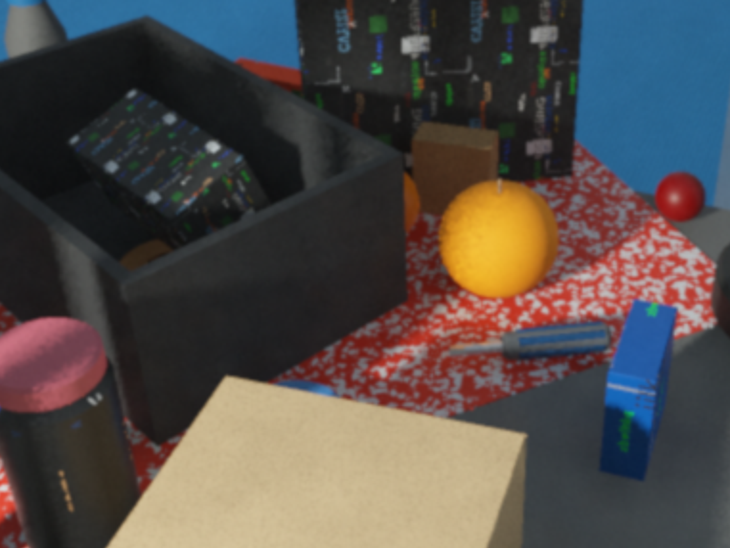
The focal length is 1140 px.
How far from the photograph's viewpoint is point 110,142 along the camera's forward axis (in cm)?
81.5

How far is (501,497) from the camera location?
1.780 ft

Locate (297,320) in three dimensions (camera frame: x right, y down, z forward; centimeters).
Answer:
(-4.1, 2.9, 74.1)

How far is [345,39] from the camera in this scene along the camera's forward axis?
2.734ft

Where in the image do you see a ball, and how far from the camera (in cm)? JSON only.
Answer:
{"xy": [681, 196], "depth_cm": 84.3}

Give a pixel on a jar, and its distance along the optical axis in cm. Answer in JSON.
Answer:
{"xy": [60, 441], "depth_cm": 57.1}

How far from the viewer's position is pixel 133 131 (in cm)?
81.6

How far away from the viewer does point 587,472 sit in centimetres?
66.8

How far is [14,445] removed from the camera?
574 millimetres

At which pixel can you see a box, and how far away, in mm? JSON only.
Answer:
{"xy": [315, 543], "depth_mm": 529}

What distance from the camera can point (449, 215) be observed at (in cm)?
78.1

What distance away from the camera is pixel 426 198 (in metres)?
0.887
